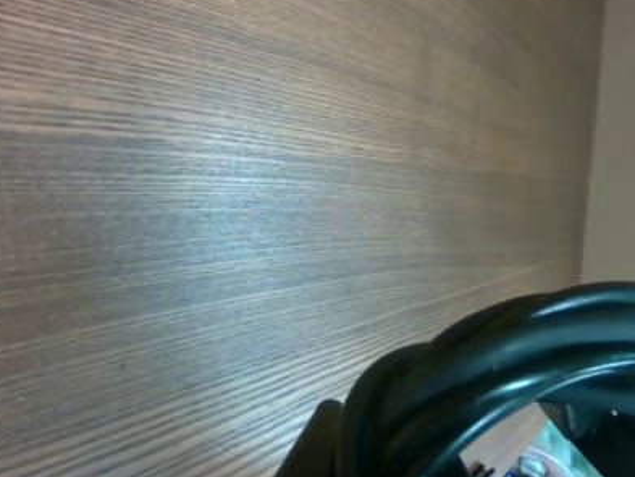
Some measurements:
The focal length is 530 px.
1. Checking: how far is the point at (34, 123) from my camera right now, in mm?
~207 mm.
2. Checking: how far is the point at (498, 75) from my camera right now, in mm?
~515 mm.
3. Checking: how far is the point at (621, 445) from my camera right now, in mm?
~190 mm.
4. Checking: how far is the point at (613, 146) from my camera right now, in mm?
~817 mm.
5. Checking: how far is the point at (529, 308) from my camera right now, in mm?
~88 mm.
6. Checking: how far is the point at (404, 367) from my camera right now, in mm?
~87 mm.
